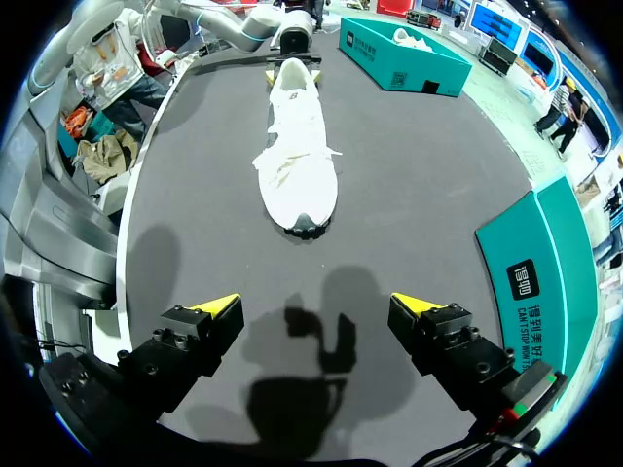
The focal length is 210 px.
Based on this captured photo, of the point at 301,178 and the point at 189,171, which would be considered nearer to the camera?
the point at 301,178

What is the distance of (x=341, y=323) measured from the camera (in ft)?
0.752

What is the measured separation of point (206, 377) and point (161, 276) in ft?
0.548

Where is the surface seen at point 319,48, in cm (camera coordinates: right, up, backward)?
(1.5, 66.4, -56.8)

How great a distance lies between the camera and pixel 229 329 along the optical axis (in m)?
0.090

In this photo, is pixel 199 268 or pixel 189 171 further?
pixel 189 171

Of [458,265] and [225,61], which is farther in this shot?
[225,61]

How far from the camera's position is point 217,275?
0.252m

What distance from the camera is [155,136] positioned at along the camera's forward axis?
15.10 inches

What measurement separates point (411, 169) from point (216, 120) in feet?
1.371

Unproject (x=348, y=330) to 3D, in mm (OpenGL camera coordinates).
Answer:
(40, -130, -225)

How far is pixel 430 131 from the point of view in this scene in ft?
1.206

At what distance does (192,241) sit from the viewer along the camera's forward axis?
0.889 feet

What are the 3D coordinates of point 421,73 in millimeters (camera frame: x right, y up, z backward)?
(277, 393, -378)

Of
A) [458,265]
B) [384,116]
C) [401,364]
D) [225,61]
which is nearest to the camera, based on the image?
[401,364]

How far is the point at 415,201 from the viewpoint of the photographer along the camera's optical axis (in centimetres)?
29.6

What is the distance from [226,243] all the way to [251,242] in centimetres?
3.8

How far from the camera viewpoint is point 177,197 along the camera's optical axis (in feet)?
0.994

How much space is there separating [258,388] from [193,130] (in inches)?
19.84

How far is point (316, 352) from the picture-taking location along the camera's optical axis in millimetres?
214

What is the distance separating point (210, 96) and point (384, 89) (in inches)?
18.42

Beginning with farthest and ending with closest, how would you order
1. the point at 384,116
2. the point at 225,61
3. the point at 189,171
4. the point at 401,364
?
1. the point at 225,61
2. the point at 384,116
3. the point at 189,171
4. the point at 401,364

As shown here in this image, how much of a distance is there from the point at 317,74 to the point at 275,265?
16.32 inches
